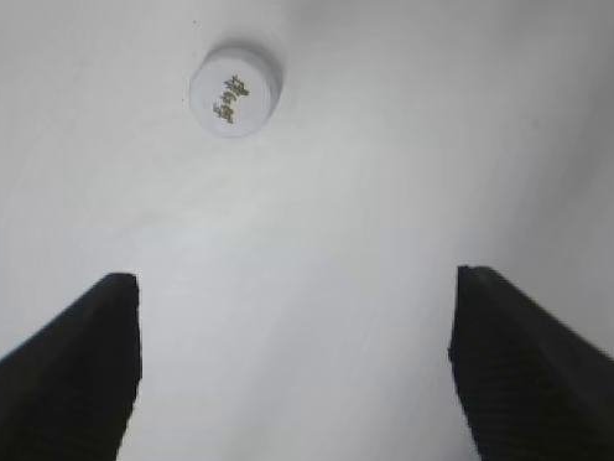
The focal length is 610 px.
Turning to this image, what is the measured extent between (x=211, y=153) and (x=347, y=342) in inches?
3.63

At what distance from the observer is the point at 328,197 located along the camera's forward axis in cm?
21.6

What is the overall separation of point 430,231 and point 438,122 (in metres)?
0.040

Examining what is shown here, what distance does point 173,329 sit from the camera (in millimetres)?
251

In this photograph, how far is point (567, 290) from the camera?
0.221 m

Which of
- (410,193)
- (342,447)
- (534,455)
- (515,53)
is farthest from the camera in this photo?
(342,447)

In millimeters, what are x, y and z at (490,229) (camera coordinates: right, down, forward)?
(64, 0, 214)

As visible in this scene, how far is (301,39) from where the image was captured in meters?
0.191

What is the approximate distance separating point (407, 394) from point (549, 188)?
10.1cm

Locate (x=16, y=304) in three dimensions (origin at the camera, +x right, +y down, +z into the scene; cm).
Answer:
(-12.0, 3.0, 25.5)

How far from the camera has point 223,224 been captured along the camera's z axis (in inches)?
8.91

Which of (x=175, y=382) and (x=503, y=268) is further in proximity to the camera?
(x=175, y=382)

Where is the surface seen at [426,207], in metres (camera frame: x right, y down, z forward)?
(0.042, -0.008, 0.213)

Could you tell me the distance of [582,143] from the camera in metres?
0.196

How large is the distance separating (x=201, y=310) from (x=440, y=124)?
11.9 centimetres

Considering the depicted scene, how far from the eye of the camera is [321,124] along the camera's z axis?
0.204 metres

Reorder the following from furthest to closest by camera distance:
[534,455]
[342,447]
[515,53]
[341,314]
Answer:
[342,447]
[341,314]
[515,53]
[534,455]

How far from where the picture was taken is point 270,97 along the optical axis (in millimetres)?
194

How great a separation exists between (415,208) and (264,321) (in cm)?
7.6

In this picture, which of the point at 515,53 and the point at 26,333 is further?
the point at 26,333

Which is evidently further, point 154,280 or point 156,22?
point 154,280

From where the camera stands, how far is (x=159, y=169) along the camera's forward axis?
219mm

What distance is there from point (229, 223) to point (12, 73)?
0.300ft
